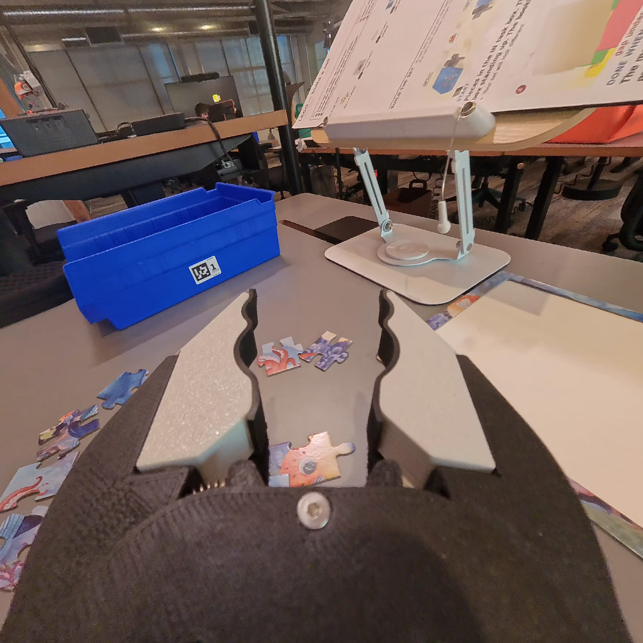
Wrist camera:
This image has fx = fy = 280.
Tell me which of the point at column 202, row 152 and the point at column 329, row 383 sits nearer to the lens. The point at column 329, row 383
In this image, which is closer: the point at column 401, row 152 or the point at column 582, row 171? The point at column 401, row 152
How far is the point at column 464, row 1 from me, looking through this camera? About 265 mm
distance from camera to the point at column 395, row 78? About 305 mm
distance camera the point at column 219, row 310 About 373 mm
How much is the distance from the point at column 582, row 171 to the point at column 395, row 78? About 3937 mm
